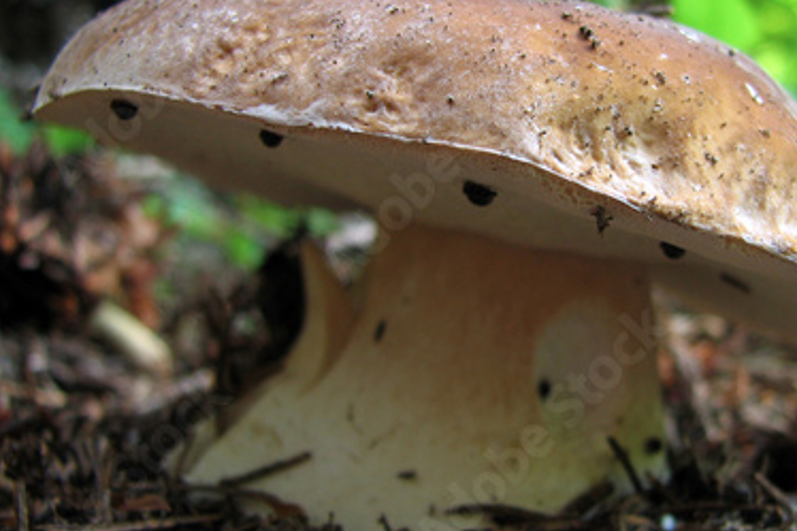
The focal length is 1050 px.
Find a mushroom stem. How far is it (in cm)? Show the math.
Position in the image: (457, 391)
Endpoints: (192, 480), (653, 327)
Size in the image = √((653 − 192)² + (480 − 327)²) = 486 px
Real size ≈ 8.9 cm
Distance = focal length × real size / size in the image = 1050 × 8.9 / 486 = 19.2 cm
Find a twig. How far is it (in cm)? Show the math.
Position in the image: (267, 470)
Endpoints: (222, 487), (310, 455)
Size in the image = √((310 − 222)² + (487 − 455)²) = 94 px
Real size ≈ 1.7 cm
Distance = focal length × real size / size in the image = 1050 × 1.7 / 94 = 19.0 cm
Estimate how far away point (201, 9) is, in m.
0.157
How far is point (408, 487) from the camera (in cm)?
18.3
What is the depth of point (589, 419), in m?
0.195
